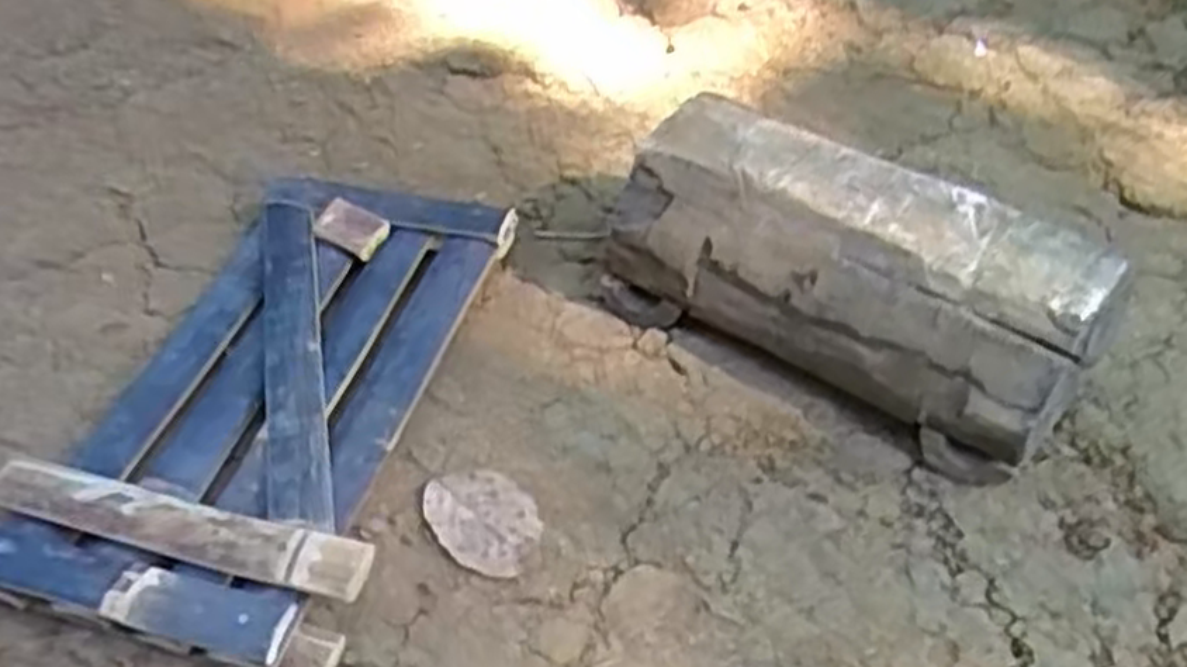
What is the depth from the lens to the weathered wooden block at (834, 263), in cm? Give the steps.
Edges: (631, 165), (1079, 384)
Actual size across the view ≈ 30.5 cm
Size in the image = √((1079 − 631)² + (384 − 165)²) = 499 px
Focal length ≈ 1080 px
Distance = focal length × actual size ÷ size in the image = 1080 × 30.5 ÷ 499 = 66.0 cm
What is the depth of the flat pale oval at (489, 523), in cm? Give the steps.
Edges: (425, 522), (543, 522)
Actual size across the view ≈ 6.8 cm
Size in the image = 543 − 425 = 118 px
Distance = focal length × actual size ÷ size in the image = 1080 × 6.8 ÷ 118 = 62.2 cm
